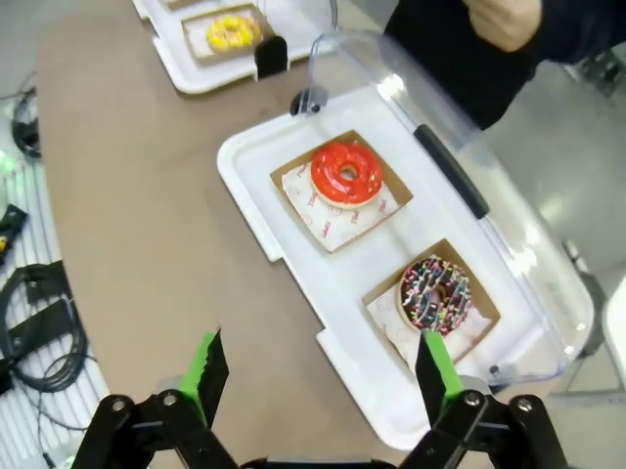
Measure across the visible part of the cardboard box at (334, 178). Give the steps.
Actual size ~ 13.0 cm
Opposite edges: (313, 148), (371, 229)
Size in the image = sqrt((371 - 313)**2 + (229 - 148)**2) = 100 px
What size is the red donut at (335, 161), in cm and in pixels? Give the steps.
Actual size ~ 9.1 cm
Opposite edges: (311, 175), (381, 175)
Size in the image = 381 - 311 = 70 px
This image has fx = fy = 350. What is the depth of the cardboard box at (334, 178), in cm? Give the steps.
Distance = focal length * actual size / size in the image = 350 * 13.0 / 100 = 45.5 cm
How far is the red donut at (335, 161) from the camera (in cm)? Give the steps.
Distance = focal length * actual size / size in the image = 350 * 9.1 / 70 = 45.5 cm
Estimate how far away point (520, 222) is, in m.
0.279
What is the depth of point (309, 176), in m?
0.464
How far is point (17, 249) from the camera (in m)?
0.527
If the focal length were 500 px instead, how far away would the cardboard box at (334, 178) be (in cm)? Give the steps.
Distance = focal length * actual size / size in the image = 500 * 13.0 / 100 = 65.0 cm
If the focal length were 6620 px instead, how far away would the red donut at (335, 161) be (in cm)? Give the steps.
Distance = focal length * actual size / size in the image = 6620 * 9.1 / 70 = 860.6 cm
